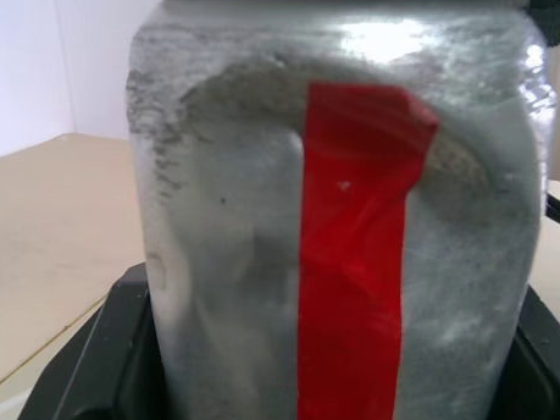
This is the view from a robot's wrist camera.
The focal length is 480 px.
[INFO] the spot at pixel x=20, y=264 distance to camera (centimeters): 40.5
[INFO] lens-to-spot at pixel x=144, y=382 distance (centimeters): 6.2
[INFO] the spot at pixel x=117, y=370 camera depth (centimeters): 5.8
